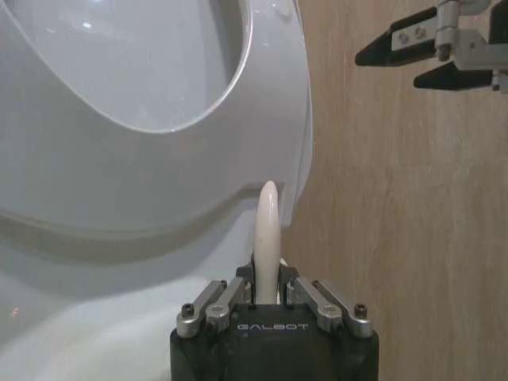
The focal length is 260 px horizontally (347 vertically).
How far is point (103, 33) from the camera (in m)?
0.222
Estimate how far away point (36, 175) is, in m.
0.153
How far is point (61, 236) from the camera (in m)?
0.181
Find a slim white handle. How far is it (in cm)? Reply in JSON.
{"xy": [267, 234], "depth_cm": 19.9}
